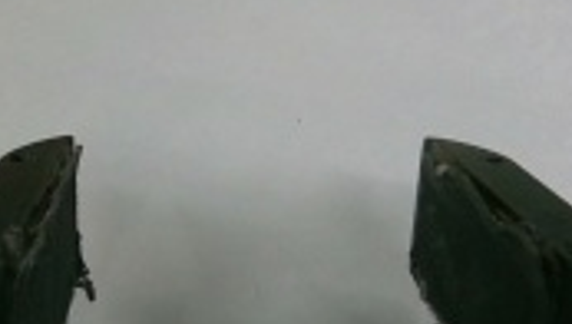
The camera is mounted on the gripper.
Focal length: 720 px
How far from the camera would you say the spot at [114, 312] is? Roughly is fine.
12 cm

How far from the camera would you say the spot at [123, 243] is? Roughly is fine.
13 cm

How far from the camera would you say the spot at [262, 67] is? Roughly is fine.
15 cm

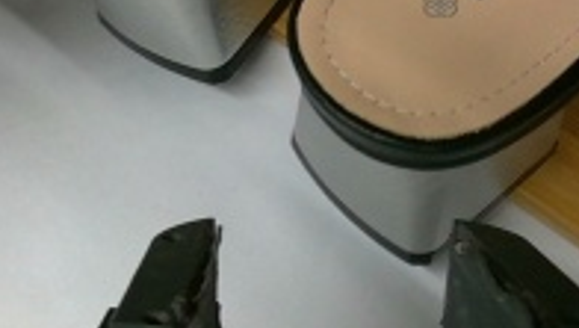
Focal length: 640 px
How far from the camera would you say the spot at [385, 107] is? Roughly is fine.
12 cm

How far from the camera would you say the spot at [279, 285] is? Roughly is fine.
17 cm

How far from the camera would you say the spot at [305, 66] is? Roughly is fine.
12 cm

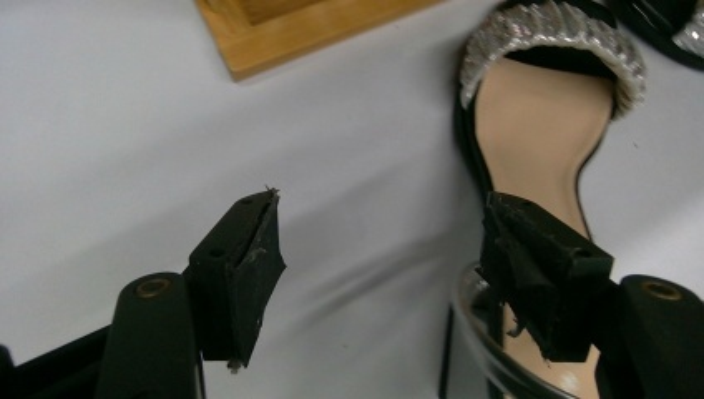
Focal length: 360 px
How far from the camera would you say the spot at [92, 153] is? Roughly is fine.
17 cm

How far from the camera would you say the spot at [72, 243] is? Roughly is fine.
16 cm

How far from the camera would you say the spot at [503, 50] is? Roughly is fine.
18 cm

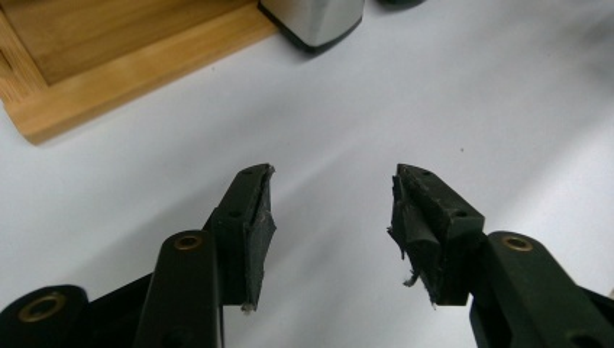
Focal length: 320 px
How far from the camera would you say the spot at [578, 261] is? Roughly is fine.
19 cm

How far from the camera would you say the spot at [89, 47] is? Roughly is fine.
17 cm

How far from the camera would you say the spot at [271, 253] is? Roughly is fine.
16 cm

